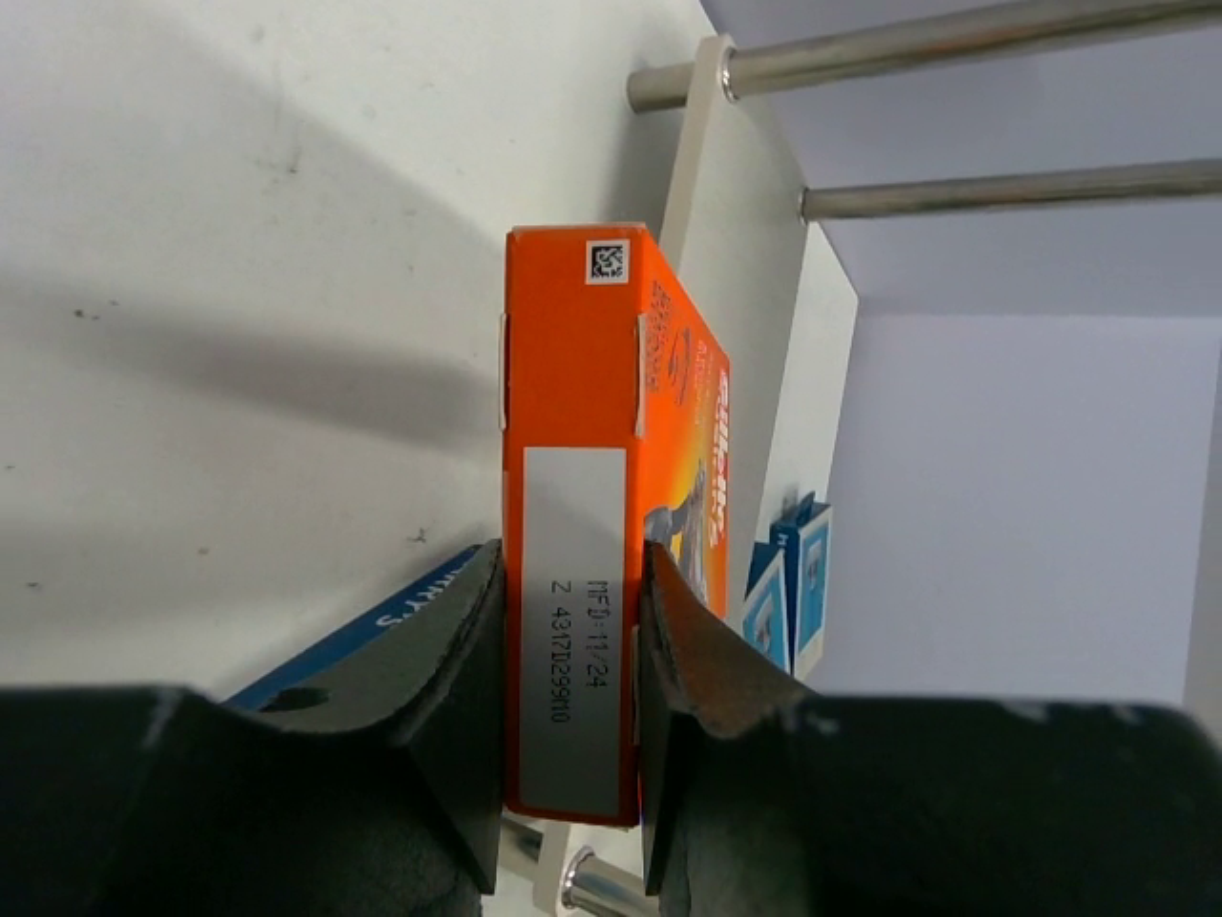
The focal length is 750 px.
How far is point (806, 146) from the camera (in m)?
0.69
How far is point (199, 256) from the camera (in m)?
0.26
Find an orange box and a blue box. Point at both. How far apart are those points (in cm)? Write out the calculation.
Orange box: pixel (617, 371), depth ≈ 11.9 cm
Blue box: pixel (804, 530), depth ≈ 79.5 cm
Offset across the image ≈ 22.3 cm
Depth offset = 79.5 − 11.9 = 67.6 cm
Distance = √(offset across the image² + depth offset²) = √(22.3² + 67.6²) = 71.2 cm
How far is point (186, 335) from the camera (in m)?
0.25
